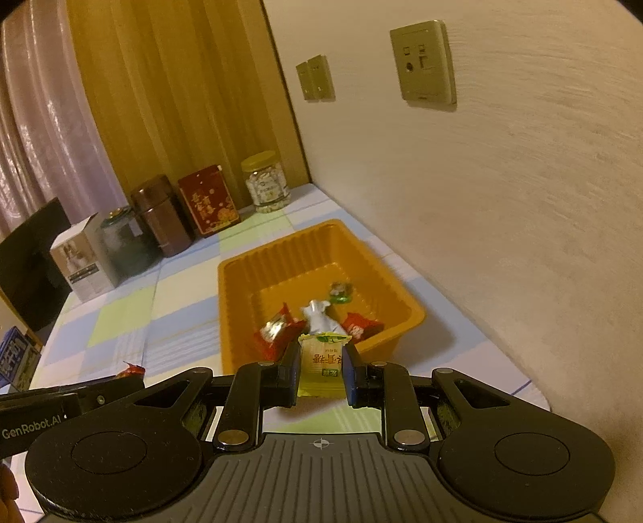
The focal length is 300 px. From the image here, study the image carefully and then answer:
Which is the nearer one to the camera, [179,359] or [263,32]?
[179,359]

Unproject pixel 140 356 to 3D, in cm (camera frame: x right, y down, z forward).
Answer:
(-30.6, 13.3, 43.9)

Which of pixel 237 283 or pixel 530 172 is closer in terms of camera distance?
pixel 530 172

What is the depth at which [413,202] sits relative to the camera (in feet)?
1.233

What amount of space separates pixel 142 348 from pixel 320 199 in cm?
52.4

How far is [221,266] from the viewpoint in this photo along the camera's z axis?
0.462 meters

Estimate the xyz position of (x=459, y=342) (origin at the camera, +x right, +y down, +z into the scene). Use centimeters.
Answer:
(16.4, 7.4, 32.2)

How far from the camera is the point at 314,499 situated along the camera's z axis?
0.135 ft

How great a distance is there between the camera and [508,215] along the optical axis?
8.81 inches

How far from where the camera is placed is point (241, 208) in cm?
80.1

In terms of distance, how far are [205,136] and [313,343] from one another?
2.376 ft

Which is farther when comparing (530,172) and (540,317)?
(540,317)

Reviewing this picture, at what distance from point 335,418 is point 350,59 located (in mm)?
461

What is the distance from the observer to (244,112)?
67.6cm

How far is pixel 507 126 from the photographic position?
180mm

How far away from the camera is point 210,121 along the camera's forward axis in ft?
2.153

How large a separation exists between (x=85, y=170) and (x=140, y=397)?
1.762 m
